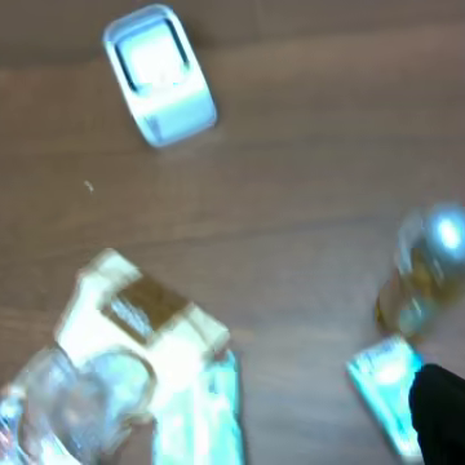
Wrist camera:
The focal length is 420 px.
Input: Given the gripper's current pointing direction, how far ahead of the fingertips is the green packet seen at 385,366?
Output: about 0.18 m
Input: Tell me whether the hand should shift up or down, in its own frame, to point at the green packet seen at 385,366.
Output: down
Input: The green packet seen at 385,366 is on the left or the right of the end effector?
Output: right
